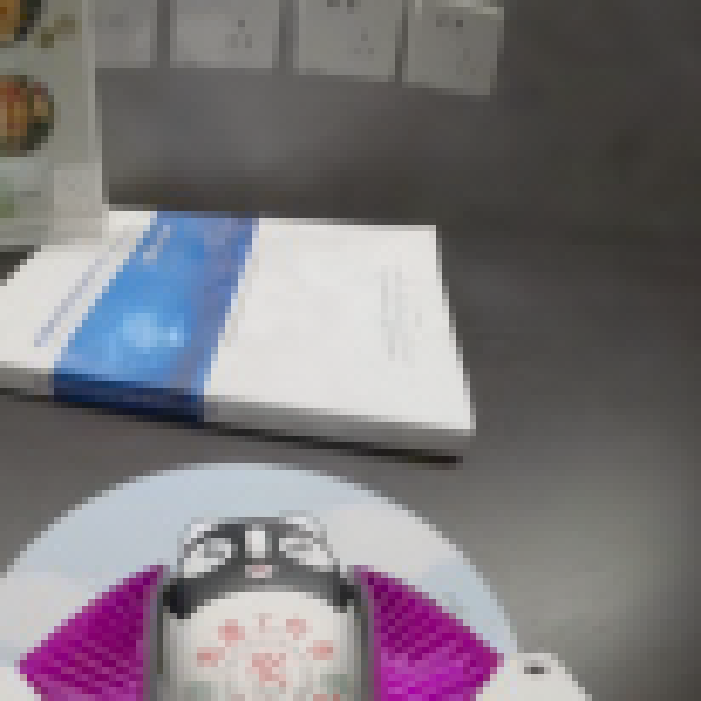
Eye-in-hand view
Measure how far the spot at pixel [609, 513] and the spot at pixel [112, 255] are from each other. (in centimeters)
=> Best guess: 36.7cm.
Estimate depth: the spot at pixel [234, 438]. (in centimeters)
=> 30.5cm.
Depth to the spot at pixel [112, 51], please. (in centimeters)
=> About 41.7cm from the camera.
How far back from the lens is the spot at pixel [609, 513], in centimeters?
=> Roughly 30.2cm from the viewpoint.
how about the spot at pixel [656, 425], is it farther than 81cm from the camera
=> no
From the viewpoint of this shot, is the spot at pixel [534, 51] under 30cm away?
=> no
